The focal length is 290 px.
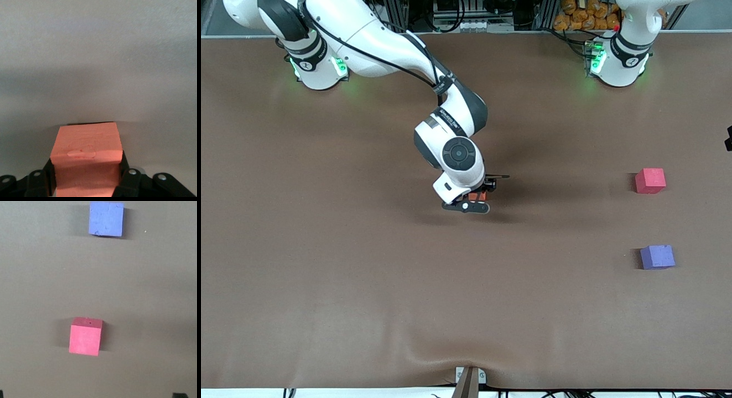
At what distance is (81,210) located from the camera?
57.7 centimetres

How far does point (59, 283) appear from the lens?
2.000 ft

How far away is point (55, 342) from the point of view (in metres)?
0.637

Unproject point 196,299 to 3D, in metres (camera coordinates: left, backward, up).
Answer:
(-0.209, -0.600, -0.001)

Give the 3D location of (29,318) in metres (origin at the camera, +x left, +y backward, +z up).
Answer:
(0.152, -0.629, -0.043)

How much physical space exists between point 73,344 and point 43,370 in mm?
130

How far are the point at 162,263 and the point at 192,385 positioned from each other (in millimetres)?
286

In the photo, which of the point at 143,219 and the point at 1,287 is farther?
the point at 1,287

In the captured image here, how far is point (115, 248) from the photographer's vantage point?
588mm

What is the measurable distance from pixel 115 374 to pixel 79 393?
0.098m

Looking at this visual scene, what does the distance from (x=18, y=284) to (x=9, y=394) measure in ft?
0.866

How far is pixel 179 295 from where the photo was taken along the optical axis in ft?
1.970

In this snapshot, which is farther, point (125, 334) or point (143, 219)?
point (125, 334)

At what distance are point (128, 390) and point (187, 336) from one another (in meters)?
0.182

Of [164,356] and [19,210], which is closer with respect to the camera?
[19,210]

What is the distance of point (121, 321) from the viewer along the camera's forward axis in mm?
619

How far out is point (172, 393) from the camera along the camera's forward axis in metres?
0.647

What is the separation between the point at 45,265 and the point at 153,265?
8.85 inches

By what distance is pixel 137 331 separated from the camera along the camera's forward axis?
2.039 ft

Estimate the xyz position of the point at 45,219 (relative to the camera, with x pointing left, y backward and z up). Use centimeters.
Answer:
(10.7, -58.4, 16.3)

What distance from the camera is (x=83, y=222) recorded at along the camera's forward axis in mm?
581
